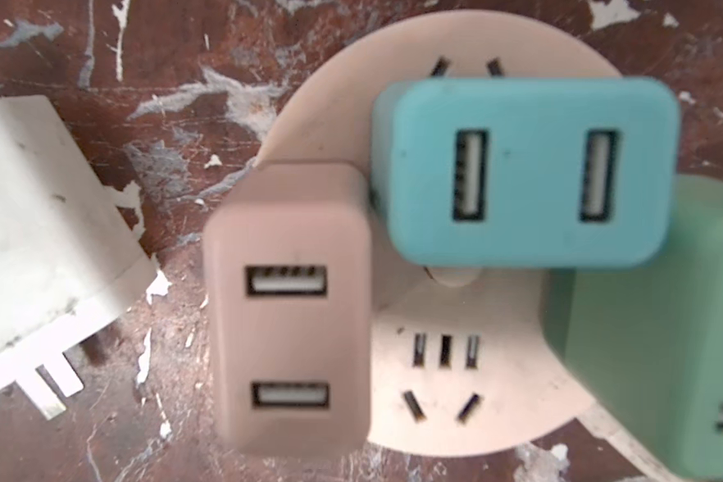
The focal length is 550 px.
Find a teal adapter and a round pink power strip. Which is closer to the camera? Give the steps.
Teal adapter: at (529, 171), depth ≈ 7.8 cm
Round pink power strip: at (461, 401), depth ≈ 13.7 cm
Comparison: 7.8 < 13.7
Closer: teal adapter
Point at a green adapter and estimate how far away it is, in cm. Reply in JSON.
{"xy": [716, 333], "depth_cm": 8.1}
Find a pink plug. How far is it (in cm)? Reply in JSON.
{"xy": [289, 306], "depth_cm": 8.4}
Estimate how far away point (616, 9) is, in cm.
14.2
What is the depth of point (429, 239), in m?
0.081
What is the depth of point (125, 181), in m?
0.159
